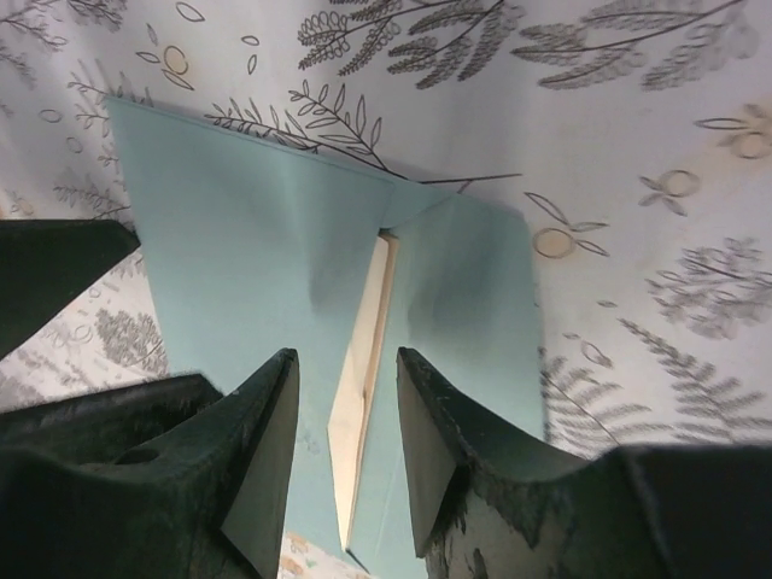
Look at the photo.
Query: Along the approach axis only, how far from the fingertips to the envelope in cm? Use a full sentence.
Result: Only counting the approach direction, the envelope is forward of the fingertip plane by 3.7 cm.
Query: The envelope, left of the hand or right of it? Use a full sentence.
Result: Aligning the TCP with the envelope requires a shift to the left.
